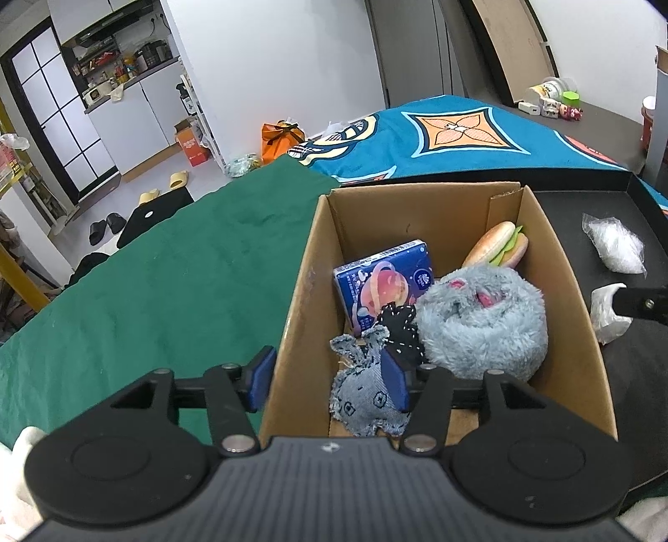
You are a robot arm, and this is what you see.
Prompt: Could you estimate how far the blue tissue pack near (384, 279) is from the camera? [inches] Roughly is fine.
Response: 8 in

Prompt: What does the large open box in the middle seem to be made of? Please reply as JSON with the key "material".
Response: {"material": "cardboard"}

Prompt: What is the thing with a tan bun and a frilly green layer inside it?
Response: A toy burger or sandwich

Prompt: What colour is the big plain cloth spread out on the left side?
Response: Dark green

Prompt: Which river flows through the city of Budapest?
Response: The Danube flows through Budapest.

